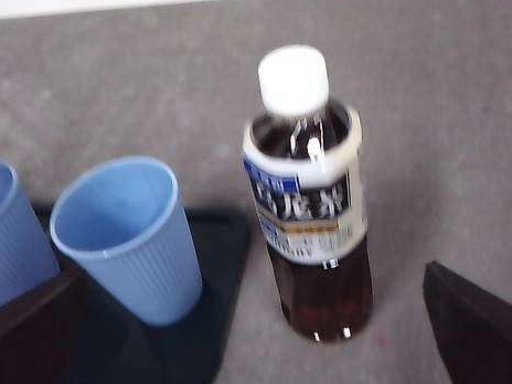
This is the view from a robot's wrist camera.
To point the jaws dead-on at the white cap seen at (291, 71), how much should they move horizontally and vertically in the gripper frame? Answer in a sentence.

The sideways and vertical offset from the gripper's axis to the white cap seen at (291, 71) is 1.5 centimetres right and 3.1 centimetres up.

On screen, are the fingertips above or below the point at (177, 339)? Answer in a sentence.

The fingertips appear above the point at (177, 339) in the picture.

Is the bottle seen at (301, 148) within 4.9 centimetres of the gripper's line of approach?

yes

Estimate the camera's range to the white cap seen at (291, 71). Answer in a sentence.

The camera is separated from the white cap seen at (291, 71) by 21.4 centimetres.

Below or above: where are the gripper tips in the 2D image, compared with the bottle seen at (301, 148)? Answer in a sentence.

In the 2D image, the gripper tips are below the bottle seen at (301, 148).

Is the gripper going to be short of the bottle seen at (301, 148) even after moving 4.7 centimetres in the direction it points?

yes

